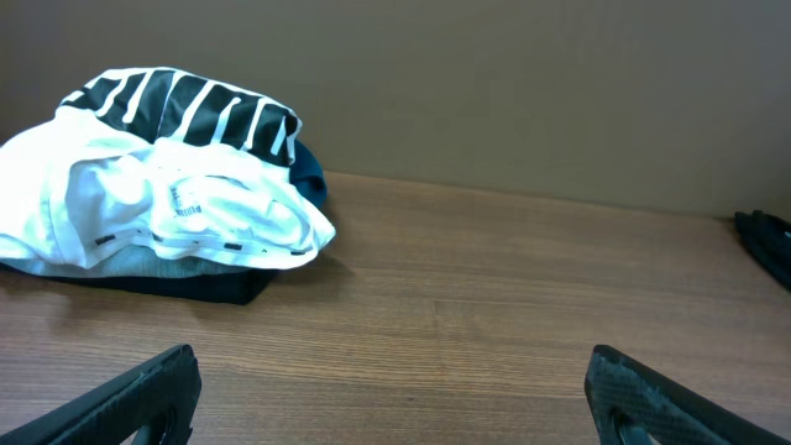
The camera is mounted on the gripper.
Relative to my fingertips, how far to the side is the white garment at pixel (x=105, y=190)? Use centimetres. Answer: left: 20.7
Question for the scene: gripper goes 9.4 cm ahead in its facing direction — is the white garment at pixel (x=105, y=190) still beyond it? Answer yes or no. Answer: Yes
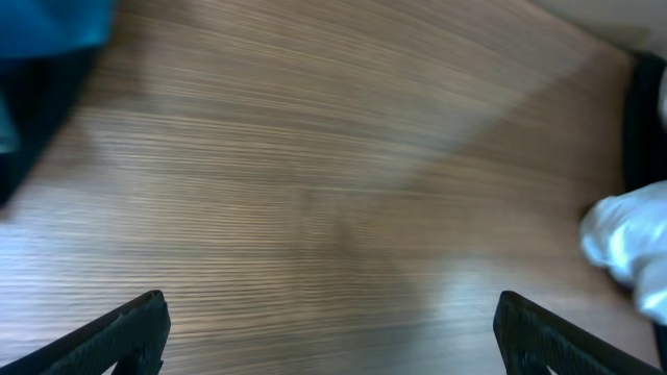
Relative to my fingertips, how far to the side is the white garment at pixel (x=623, y=224)? Use centimetres. Answer: right: 32.3
Question for the scene: gripper goes 11 cm ahead in its facing direction — is the white garment at pixel (x=623, y=224) still beyond it? Answer yes or no. Answer: Yes
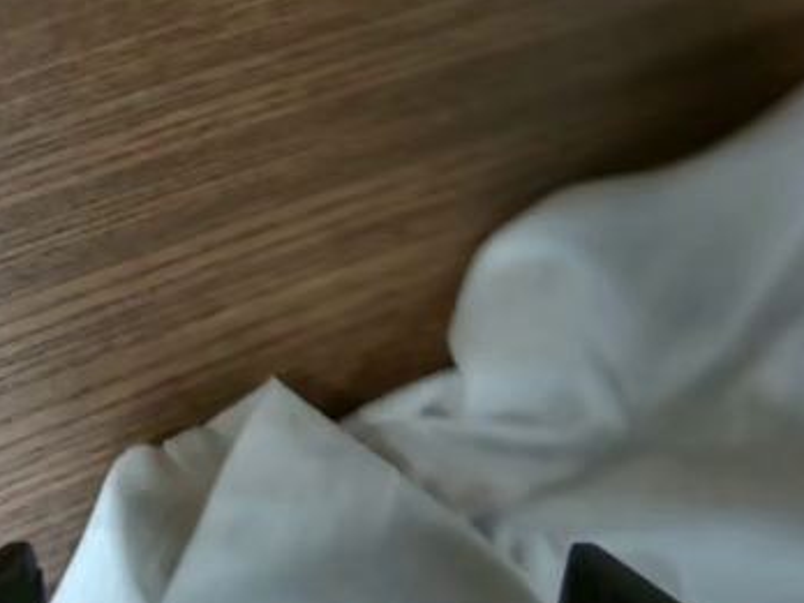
Relative to my fingertips, how far to the side is the white garment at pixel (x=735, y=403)? Use centimetres. Answer: right: 8.1
Question for the scene: gripper goes 10 cm ahead in its facing direction — is the white garment still beyond it? Answer yes or no. Answer: No
